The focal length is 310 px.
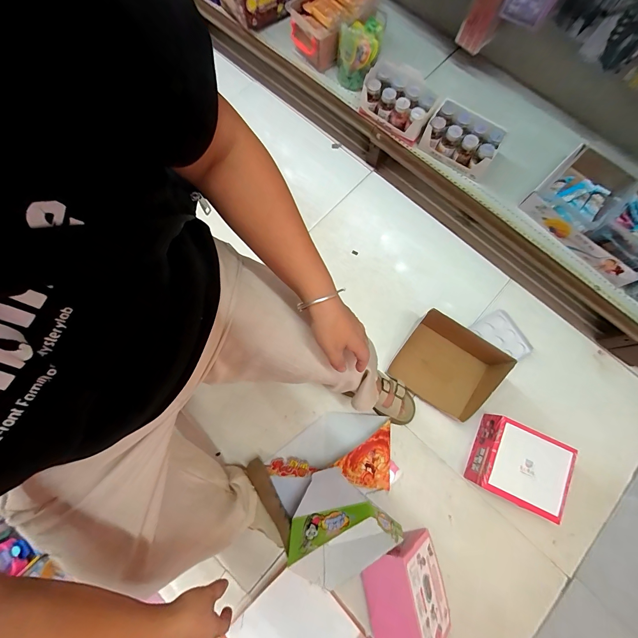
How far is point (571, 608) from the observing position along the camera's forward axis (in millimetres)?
808

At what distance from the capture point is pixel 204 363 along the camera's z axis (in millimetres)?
418

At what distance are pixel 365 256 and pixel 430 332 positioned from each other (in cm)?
32.0

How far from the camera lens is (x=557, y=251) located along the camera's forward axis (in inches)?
32.94

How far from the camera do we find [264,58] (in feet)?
3.438

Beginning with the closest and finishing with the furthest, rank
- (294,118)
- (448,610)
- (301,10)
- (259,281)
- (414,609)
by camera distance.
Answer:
(259,281) → (414,609) → (448,610) → (301,10) → (294,118)

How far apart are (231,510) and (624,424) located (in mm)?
1091

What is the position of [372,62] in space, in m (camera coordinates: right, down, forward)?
(0.149, -0.712, 0.865)

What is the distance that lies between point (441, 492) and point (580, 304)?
70.1 centimetres

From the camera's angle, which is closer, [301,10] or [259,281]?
[259,281]

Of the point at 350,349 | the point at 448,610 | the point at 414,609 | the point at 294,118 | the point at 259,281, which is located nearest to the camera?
the point at 350,349

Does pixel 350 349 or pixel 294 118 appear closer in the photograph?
pixel 350 349

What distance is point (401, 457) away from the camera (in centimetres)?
89.9

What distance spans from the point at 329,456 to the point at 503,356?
1.783ft

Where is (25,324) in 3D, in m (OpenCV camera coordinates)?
(-0.167, 0.003, 0.177)

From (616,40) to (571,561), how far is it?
1.266 metres

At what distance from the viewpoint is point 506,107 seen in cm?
92.2

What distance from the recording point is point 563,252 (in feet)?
2.724

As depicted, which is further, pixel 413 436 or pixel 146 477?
pixel 413 436

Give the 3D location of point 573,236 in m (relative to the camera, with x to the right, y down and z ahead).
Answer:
(0.649, -0.210, 0.794)

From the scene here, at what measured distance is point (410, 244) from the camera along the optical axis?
1.097 m

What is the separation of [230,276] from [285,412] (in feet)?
1.920

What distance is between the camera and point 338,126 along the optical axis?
3.643 ft
